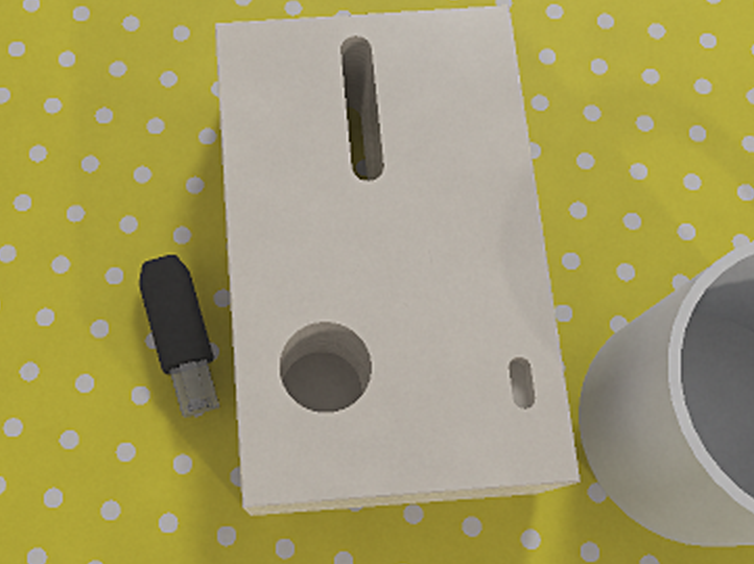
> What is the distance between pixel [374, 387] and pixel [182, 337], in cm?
6.9cm.
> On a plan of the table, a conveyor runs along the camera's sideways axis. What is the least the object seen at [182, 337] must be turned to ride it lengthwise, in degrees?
72°.
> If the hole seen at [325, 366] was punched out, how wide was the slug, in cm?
2.5cm.
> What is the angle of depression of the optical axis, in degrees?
73°.
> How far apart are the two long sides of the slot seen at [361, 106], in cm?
0.9cm.
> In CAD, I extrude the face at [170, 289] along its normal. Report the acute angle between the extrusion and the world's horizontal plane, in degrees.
89°.
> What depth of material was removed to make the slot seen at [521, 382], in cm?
0.6cm.
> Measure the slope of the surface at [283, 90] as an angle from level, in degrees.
0°.
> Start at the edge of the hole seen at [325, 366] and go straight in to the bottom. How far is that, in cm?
3.9cm.
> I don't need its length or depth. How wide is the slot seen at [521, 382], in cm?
0.6cm.
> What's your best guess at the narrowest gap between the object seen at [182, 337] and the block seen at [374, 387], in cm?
0.7cm.
